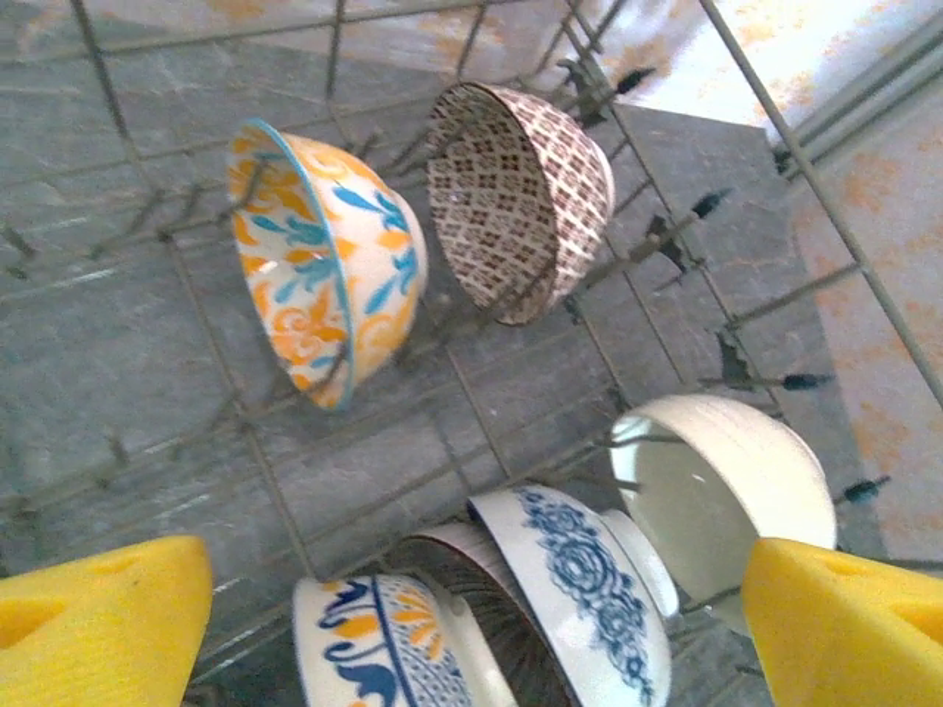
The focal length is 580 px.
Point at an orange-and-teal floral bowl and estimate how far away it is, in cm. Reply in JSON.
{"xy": [332, 246], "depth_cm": 19.0}
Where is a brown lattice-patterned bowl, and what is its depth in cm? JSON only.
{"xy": [522, 192], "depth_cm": 32.3}
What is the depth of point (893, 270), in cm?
47.6
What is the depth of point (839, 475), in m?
0.426
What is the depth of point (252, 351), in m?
0.316
